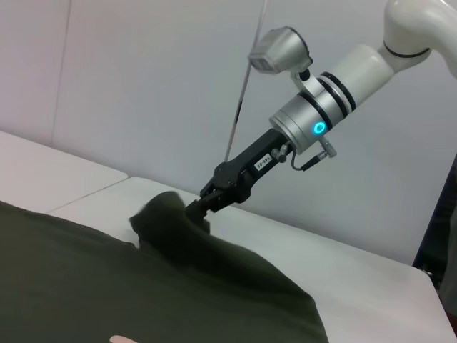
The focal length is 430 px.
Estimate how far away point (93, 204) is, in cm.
70.2
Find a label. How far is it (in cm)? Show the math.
Location: (265, 160)
Edges: (256, 167), (270, 156)
Apparent size = √((270 - 256)² + (167 - 156)²) = 18 px
Real size ≈ 2.2 cm
Distance = focal length × real size / apparent size = 430 × 2.2 / 18 = 52.6 cm
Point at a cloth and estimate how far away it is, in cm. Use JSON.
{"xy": [76, 285], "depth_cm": 47.7}
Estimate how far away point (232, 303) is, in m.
0.498
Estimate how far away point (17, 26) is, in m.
0.893
